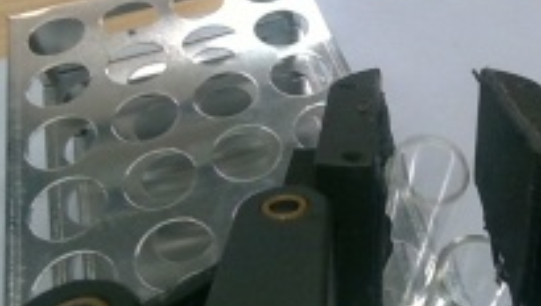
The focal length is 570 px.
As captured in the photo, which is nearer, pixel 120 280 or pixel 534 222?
pixel 534 222

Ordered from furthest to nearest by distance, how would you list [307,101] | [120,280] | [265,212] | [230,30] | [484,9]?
1. [484,9]
2. [230,30]
3. [307,101]
4. [120,280]
5. [265,212]

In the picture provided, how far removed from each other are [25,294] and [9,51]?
0.09 metres

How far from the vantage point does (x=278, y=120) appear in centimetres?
16.8

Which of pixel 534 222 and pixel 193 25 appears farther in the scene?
pixel 193 25

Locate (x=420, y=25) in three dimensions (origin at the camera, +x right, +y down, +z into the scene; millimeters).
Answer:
(79, -67, 289)

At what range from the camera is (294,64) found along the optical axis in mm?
182

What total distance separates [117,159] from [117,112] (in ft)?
0.06

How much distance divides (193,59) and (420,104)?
117 mm

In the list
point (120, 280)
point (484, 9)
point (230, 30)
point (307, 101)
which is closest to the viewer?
point (120, 280)

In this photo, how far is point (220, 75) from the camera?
18.2 centimetres

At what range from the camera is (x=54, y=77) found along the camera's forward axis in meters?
0.19

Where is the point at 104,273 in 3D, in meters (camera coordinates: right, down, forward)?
(-0.038, 0.028, 0.147)

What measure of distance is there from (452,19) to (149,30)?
16.6 cm

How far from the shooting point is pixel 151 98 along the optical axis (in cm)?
18.0

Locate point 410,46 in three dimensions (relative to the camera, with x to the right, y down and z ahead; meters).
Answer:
(0.071, -0.054, 0.282)

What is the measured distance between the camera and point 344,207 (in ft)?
0.26

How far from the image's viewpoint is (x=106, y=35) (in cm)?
20.0

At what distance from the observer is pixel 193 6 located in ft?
0.68

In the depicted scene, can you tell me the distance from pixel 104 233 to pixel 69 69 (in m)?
0.06

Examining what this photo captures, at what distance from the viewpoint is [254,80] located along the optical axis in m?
0.18
